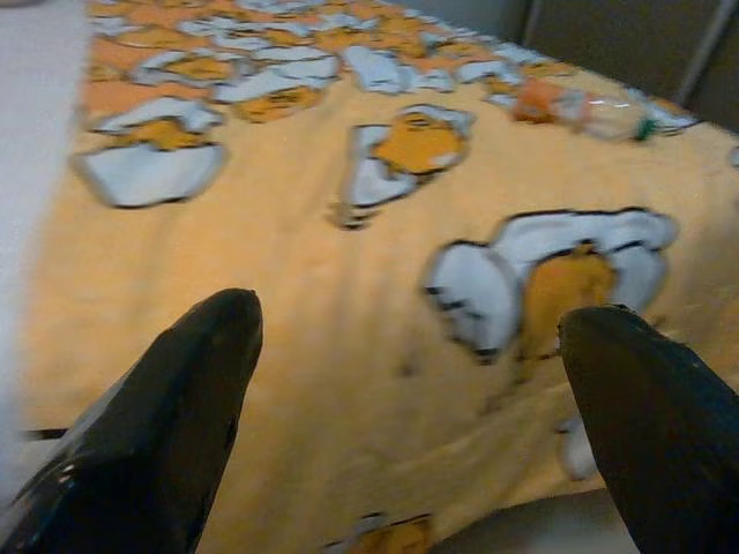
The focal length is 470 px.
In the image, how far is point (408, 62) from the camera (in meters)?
0.80

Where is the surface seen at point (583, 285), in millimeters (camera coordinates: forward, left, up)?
(479, -216, -8)

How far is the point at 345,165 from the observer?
1.570 ft

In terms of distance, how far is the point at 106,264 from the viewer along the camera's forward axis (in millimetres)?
346

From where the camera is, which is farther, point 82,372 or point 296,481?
point 296,481

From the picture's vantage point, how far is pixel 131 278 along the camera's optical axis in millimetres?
341

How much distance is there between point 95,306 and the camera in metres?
0.32

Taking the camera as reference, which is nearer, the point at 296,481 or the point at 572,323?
the point at 572,323

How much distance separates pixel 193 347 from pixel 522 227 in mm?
433

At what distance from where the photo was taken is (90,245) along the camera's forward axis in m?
0.36

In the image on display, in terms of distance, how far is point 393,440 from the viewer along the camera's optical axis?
42.3 centimetres

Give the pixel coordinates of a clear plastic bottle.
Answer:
[583,105]

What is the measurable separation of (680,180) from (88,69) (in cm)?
81.7

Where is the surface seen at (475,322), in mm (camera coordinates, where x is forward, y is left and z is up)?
(424, -92, -41)

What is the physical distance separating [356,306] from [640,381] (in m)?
0.30

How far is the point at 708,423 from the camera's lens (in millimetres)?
62

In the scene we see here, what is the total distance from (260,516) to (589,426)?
13.51 inches

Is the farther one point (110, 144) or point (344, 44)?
point (344, 44)
